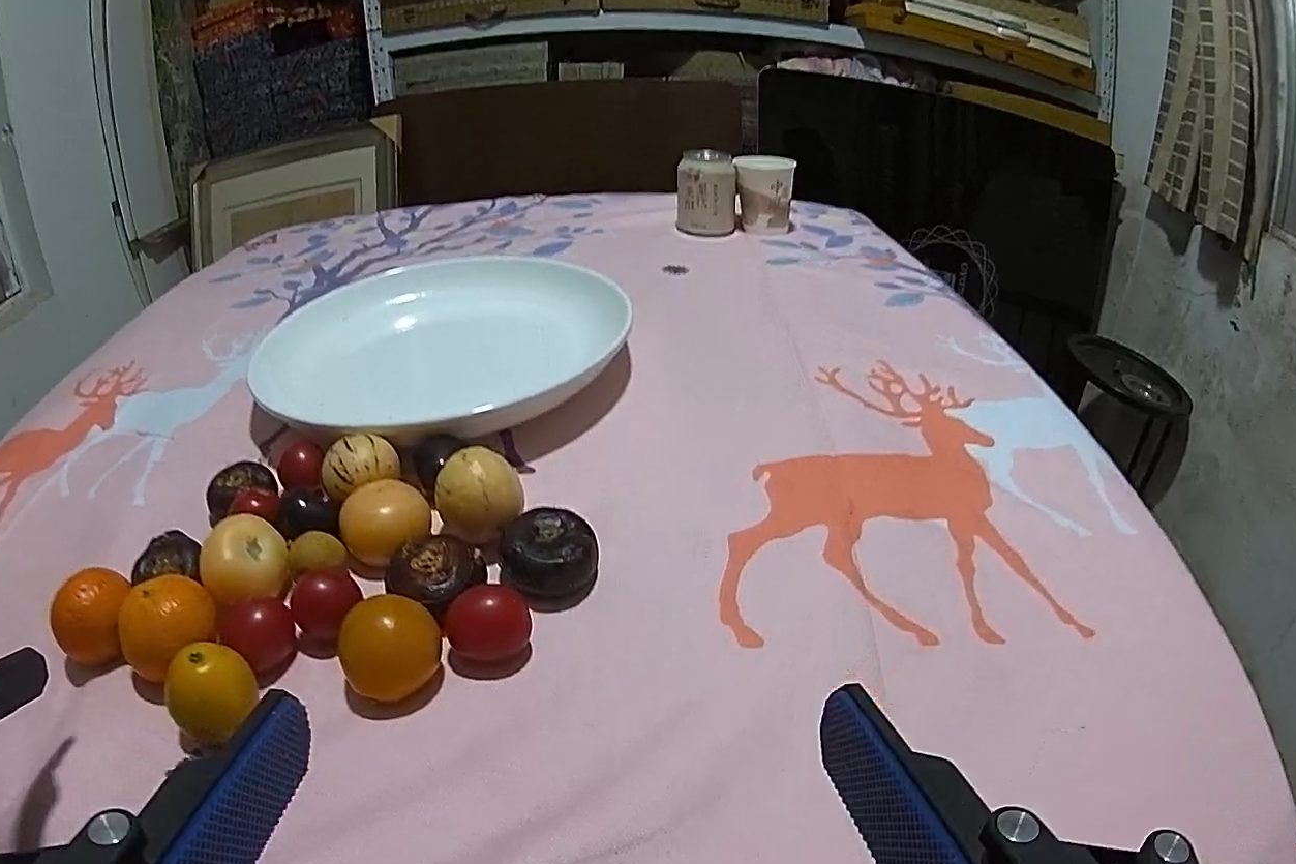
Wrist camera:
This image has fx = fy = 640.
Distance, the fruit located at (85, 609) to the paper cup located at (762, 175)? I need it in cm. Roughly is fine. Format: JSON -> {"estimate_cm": 70}
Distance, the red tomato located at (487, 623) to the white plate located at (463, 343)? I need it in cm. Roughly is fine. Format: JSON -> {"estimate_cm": 27}
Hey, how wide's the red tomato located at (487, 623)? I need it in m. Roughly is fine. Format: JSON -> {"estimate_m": 0.03}
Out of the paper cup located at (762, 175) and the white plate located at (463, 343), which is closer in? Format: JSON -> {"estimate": "white plate"}
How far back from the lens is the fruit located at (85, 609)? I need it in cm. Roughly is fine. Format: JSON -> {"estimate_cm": 21}
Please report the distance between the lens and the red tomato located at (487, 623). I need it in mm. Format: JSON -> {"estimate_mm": 226}
